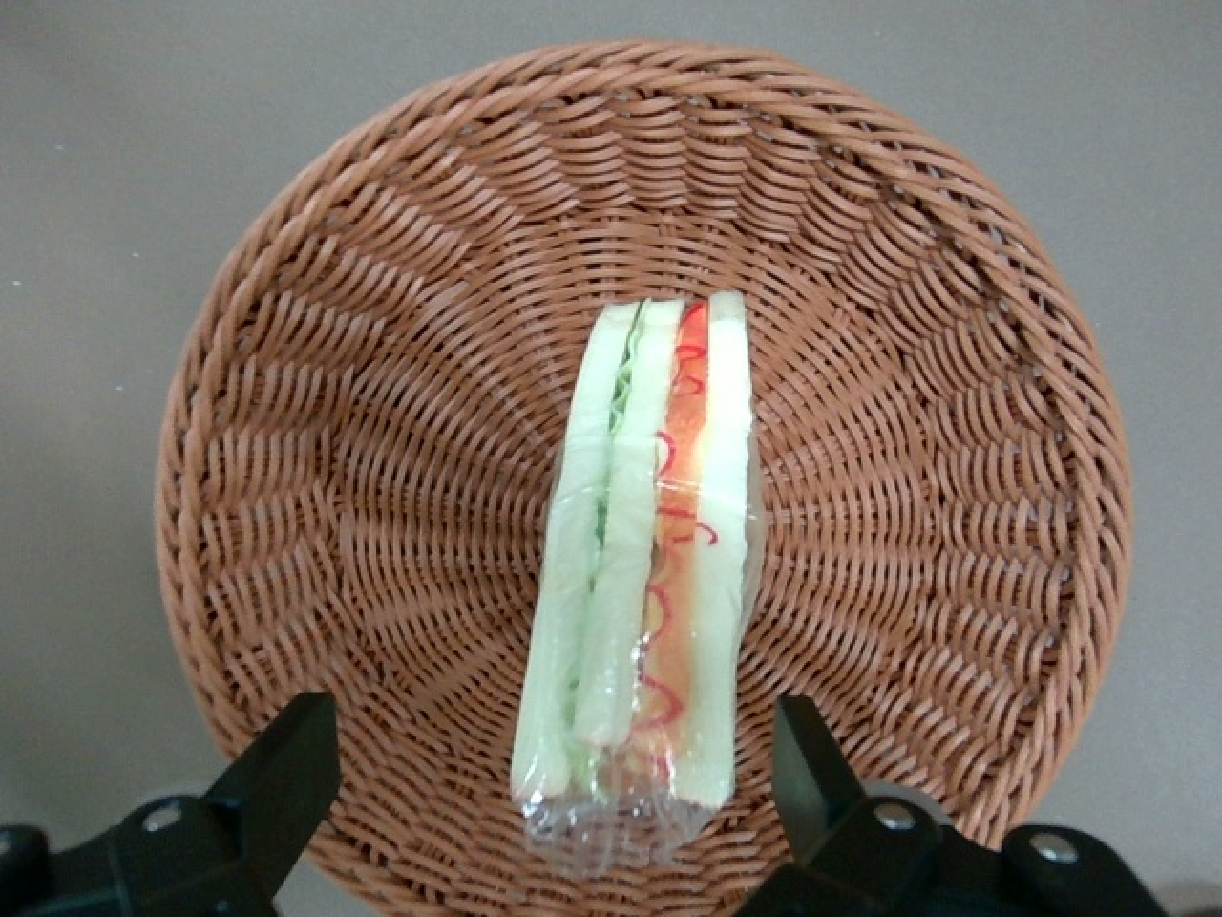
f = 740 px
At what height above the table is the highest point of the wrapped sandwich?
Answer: 129 millimeters
